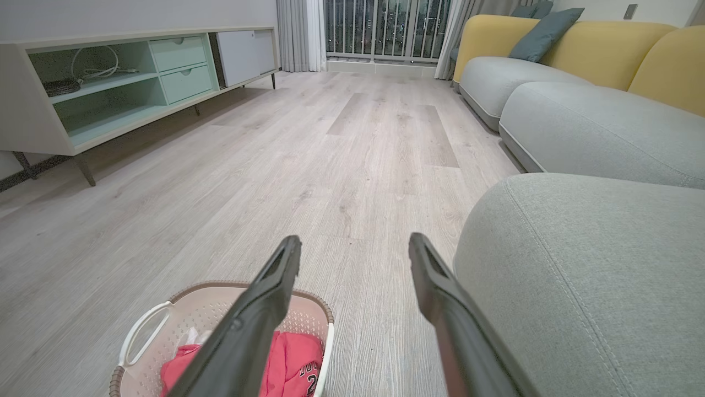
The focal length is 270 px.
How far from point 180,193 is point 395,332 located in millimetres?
965

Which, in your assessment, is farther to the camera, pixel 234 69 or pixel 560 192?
pixel 234 69

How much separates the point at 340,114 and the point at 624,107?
1586 mm

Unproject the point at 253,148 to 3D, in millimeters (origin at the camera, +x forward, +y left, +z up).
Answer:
(1484, 531, 276)

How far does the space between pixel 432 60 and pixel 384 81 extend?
1037 millimetres

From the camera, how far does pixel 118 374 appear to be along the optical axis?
1.228 ft

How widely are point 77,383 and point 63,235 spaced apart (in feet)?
1.962

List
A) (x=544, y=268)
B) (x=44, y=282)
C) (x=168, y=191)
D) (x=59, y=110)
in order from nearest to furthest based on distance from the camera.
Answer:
1. (x=544, y=268)
2. (x=44, y=282)
3. (x=168, y=191)
4. (x=59, y=110)

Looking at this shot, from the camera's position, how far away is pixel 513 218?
424 millimetres

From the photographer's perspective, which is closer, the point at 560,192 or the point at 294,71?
the point at 560,192

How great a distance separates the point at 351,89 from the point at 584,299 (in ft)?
9.392

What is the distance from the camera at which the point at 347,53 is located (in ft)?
12.709

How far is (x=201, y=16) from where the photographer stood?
6.699 ft

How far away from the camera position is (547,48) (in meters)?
2.103

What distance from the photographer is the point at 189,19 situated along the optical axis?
192.4 cm

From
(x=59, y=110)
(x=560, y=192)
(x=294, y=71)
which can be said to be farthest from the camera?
(x=294, y=71)

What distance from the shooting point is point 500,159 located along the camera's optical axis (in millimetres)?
1429

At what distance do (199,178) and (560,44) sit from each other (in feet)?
8.733

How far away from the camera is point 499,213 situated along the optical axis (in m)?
0.458

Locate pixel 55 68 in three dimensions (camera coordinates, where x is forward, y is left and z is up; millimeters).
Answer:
(1093, 1252, 554)

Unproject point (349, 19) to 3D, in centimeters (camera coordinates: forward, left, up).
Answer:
(365.6, 3.3, 241.4)

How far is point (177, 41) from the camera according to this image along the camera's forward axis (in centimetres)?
141.1
